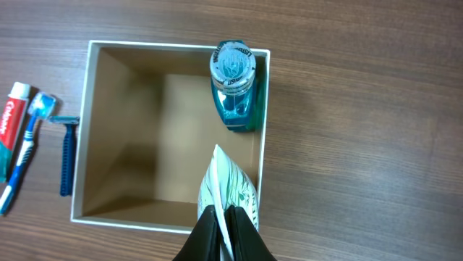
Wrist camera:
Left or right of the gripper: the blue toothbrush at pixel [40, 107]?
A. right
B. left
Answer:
B
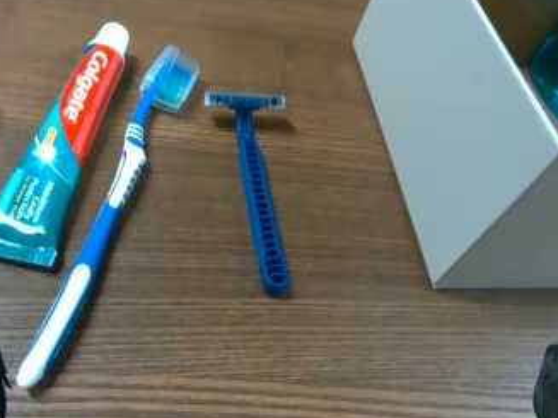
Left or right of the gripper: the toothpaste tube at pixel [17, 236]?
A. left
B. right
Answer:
A
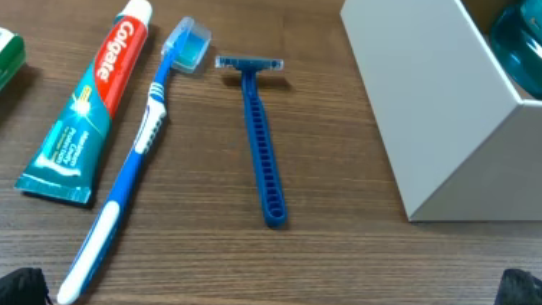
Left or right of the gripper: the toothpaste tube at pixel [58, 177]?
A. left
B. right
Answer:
A
